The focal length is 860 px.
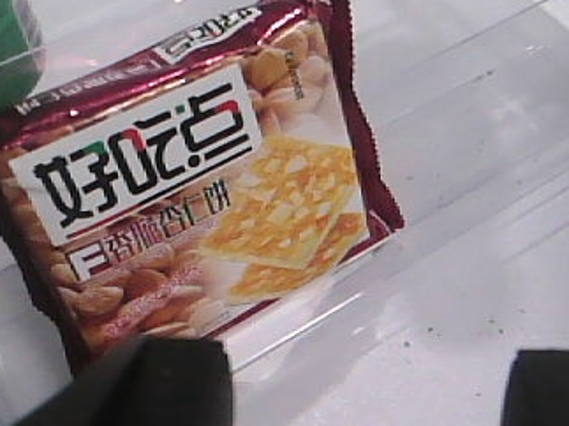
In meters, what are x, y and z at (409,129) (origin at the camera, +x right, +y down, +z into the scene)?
(0.064, -0.043, 0.438)

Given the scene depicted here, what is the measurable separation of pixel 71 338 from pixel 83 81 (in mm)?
94

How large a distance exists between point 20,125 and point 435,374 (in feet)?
0.619

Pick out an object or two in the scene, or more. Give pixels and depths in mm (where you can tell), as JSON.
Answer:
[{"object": "dark red biscuit pack", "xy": [187, 198], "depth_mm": 310}, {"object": "clear shelf", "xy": [548, 51]}]

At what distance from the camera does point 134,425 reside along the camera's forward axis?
3.92 inches

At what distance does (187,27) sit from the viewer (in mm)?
319

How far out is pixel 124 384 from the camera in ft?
0.345

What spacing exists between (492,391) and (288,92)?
0.149 metres

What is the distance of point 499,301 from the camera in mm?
375

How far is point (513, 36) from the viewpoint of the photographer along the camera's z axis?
0.473m

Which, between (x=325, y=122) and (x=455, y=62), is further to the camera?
(x=455, y=62)

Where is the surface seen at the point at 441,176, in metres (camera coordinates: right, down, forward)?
(0.077, -0.018, 0.418)

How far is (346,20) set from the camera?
0.319 meters

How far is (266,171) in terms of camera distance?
32.2cm

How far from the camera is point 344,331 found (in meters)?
0.372

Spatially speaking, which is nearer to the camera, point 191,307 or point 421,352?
point 191,307

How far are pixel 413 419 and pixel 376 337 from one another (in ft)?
0.132

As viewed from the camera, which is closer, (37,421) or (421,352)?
(37,421)
